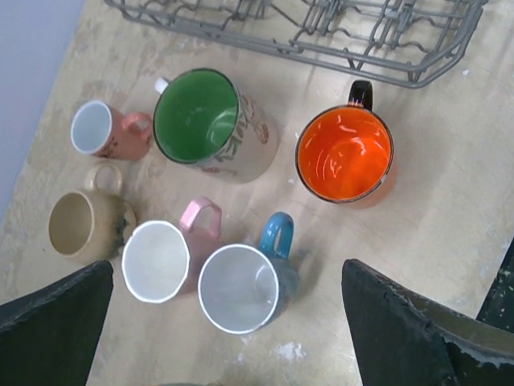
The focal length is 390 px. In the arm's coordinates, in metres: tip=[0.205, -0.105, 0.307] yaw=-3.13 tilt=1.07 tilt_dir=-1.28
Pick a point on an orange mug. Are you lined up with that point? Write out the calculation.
Orange mug: at (345, 146)
Spot straight below the gripper: (362, 270)
Offset right in the image ≈ -0.008 m
Offset up in the image ≈ 0.133 m
Image right, in the arm's axes = (cos(yaw), sin(yaw)) = (cos(-3.13), sin(-3.13)) = (-1.000, -0.012)
Image up, in the arm's axes = (-sin(yaw), cos(yaw)) = (0.012, -1.000)
Move = offset right × image right + offset up × image up = -0.008 × (-1.000, -0.012) + 0.133 × (0.012, -1.000) = (0.010, -0.133) m
New position = tip + move = (0.205, -0.105) + (0.010, -0.133) = (0.215, -0.238) m
Distance to move = √(0.010² + (-0.133)²) = 0.133 m
Lined up (within 0.02 m)? 0.133 ≥ 0.02, so no
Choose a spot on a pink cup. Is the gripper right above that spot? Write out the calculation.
Pink cup: at (166, 254)
Spot straight below the gripper: (362, 270)
Offset right in the image ≈ -0.208 m
Offset up in the image ≈ 0.020 m
Image right, in the arm's axes = (cos(yaw), sin(yaw)) = (cos(-3.13), sin(-3.13)) = (-1.000, -0.012)
Image up, in the arm's axes = (-sin(yaw), cos(yaw)) = (0.012, -1.000)
Move = offset right × image right + offset up × image up = -0.208 × (-1.000, -0.012) + 0.020 × (0.012, -1.000) = (0.208, -0.018) m
New position = tip + move = (0.205, -0.105) + (0.208, -0.018) = (0.413, -0.123) m
Distance to move = √(0.208² + (-0.018)²) = 0.209 m
Lined up (within 0.02 m)? 0.209 ≥ 0.02, so no
